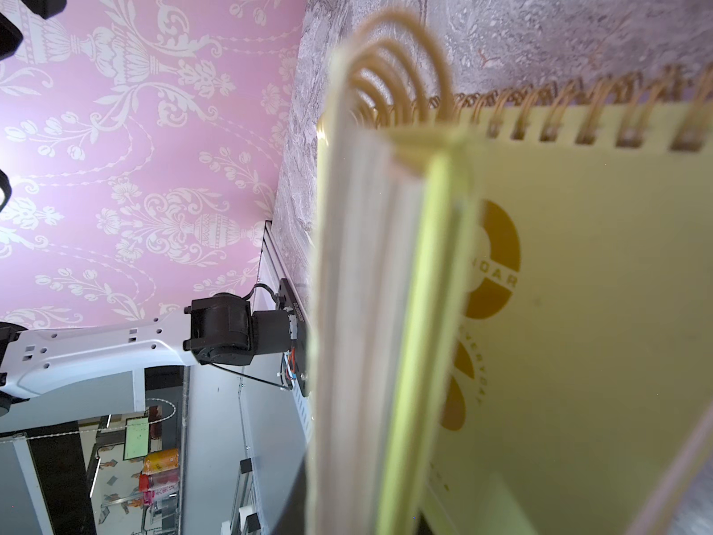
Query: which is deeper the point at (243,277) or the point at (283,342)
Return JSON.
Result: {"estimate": "point at (243,277)"}
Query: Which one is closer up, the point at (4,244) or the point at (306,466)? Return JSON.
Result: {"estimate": "point at (306,466)"}
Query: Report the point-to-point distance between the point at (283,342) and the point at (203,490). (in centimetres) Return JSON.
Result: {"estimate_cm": 112.5}
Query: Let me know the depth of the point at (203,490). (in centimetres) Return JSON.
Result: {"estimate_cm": 117.6}
